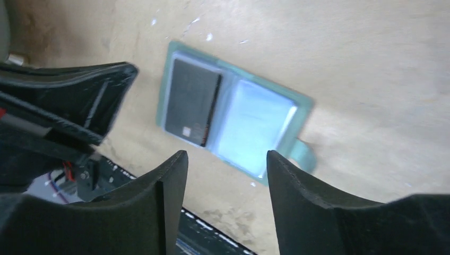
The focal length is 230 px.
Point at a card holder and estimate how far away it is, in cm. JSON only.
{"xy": [250, 122], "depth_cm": 23.3}
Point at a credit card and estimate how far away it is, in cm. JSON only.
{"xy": [192, 100], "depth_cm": 24.1}
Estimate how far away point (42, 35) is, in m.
0.341
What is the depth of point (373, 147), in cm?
19.7
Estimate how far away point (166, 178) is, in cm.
9.7
